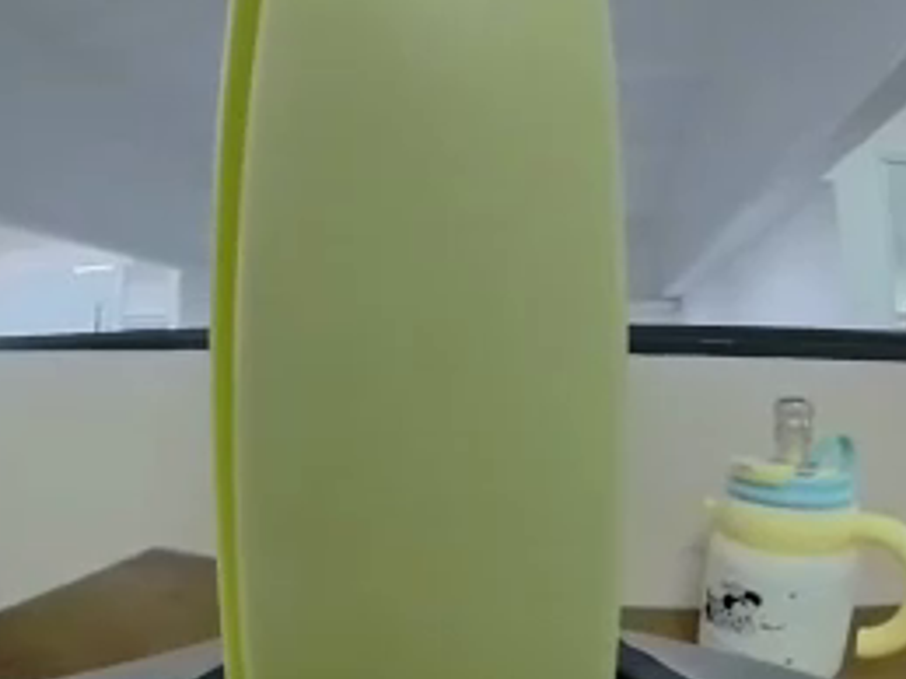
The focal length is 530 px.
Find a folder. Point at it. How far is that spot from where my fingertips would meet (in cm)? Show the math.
Where the fingertips would meet: pixel (396, 627), depth ≈ 10.7 cm
Folder: pixel (414, 362), depth ≈ 6.3 cm
Ahead = object depth − fingertip depth = 6.3 − 10.7 = -4.4 cm
Right of the fingertips ≈ 0.5 cm
Down from the fingertips ≈ -5.5 cm
Total distance = √(ahead² + right² + down²) = √((-4.4)² + 0.5² + (-5.5)²) = 7.1 cm
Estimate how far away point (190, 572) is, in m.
0.551
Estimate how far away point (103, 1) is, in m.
2.746
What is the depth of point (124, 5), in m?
2.822
